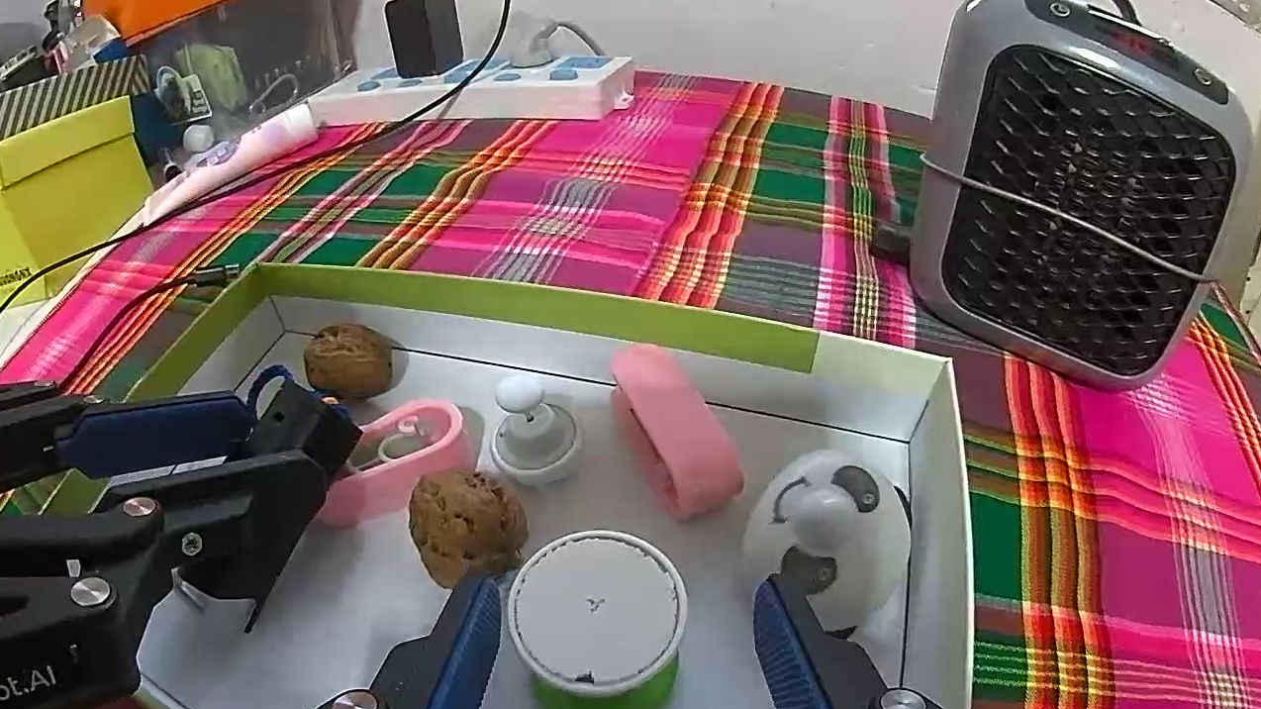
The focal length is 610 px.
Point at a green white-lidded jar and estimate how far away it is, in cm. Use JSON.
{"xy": [599, 624], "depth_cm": 10.7}
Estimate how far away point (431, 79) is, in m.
0.372
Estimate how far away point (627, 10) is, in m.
0.440
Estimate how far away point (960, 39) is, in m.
0.142
